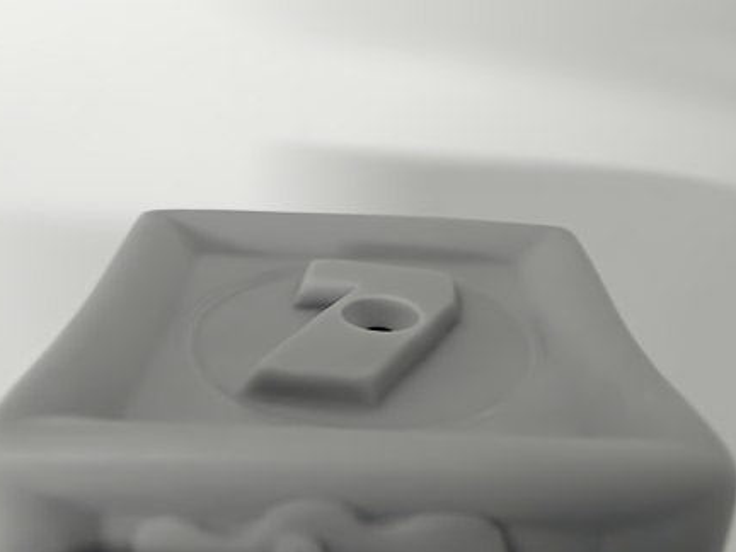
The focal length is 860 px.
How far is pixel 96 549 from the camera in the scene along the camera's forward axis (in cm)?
7.1

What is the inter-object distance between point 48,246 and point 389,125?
0.07 meters

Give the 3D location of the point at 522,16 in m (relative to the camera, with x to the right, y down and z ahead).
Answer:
(0.026, -0.043, 0.142)

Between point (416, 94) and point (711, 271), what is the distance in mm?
63

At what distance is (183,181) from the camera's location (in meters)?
0.15

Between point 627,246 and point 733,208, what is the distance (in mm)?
19

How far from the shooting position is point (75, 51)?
0.472ft

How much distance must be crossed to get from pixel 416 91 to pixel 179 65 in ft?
0.13

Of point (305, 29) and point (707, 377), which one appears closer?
point (305, 29)

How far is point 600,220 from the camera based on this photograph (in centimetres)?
15.4

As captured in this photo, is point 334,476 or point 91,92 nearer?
point 334,476

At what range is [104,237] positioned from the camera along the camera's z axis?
15.5cm

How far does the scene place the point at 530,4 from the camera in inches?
5.56

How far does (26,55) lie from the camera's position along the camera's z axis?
0.14m

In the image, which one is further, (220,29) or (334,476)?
(220,29)

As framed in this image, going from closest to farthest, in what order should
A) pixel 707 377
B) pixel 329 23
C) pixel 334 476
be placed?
pixel 334 476 → pixel 329 23 → pixel 707 377

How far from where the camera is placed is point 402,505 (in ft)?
0.23

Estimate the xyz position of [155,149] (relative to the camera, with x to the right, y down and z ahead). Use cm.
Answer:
(-3.7, -2.2, 14.9)

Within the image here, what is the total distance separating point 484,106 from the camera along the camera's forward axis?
14.7cm

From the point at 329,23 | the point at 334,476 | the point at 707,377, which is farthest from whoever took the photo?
the point at 707,377

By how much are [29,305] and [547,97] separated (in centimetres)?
10.0

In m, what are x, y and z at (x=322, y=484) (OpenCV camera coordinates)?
(-0.003, 0.016, 0.068)
